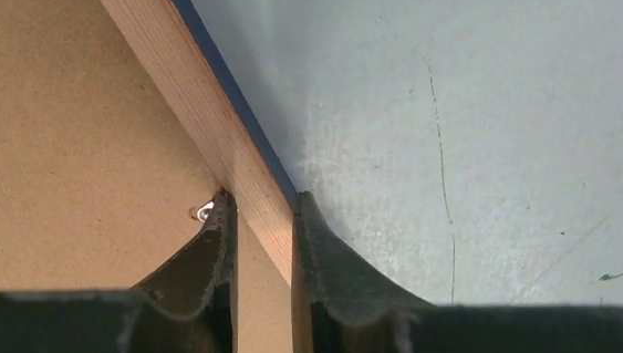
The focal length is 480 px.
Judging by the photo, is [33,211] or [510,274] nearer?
[33,211]

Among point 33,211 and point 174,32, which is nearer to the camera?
point 174,32

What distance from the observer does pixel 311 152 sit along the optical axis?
6.24 inches

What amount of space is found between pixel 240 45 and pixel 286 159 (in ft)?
0.14

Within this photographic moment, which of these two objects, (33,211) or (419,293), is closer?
(33,211)

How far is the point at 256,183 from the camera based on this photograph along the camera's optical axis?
0.475 feet

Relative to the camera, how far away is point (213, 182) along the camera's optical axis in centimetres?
15.0

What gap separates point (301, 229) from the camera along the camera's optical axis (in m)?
0.11

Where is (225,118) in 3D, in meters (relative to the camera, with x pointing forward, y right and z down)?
(0.131, -0.024, -0.016)

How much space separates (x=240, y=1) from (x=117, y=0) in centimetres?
3.3

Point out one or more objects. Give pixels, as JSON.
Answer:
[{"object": "small metal clip", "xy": [205, 210]}]

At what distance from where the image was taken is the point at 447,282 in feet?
0.67

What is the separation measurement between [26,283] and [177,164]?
7.9 cm

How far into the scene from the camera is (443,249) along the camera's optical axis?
193 mm

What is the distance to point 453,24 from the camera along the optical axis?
13.8 cm

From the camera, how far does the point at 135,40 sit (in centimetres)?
11.5

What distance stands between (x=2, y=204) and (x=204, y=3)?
0.09 m

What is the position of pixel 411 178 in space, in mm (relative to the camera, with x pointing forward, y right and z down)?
(170, 34, 0)
